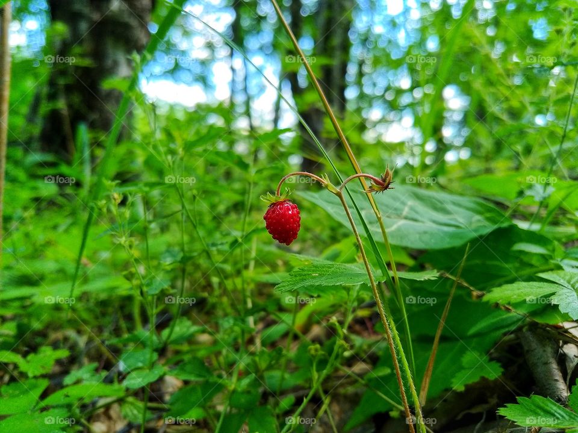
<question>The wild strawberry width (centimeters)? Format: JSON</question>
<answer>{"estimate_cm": 1.1}</answer>
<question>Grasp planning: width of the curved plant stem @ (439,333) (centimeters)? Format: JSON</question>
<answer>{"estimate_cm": 0.2}</answer>
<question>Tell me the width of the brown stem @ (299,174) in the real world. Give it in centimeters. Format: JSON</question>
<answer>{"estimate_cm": 0.1}</answer>
